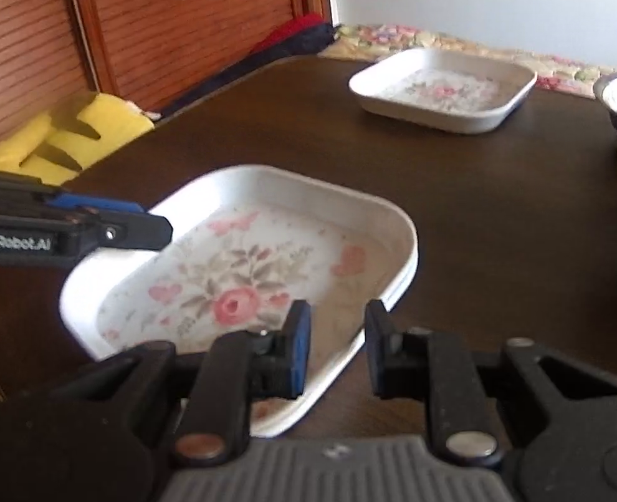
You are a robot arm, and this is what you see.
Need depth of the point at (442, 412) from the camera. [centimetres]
The estimated depth of the point at (442, 412) from the camera is 6.6 centimetres.
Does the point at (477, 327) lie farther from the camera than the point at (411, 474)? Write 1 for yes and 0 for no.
1
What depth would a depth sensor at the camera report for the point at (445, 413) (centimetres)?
The depth of the point at (445, 413) is 6.5 centimetres.
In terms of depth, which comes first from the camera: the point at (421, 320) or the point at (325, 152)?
In the depth comparison of the point at (421, 320) and the point at (325, 152), the closer one is the point at (421, 320).
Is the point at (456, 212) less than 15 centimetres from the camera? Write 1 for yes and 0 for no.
0
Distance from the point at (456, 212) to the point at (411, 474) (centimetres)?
Between the point at (411, 474) and the point at (456, 212), the distance is 22.0 centimetres.
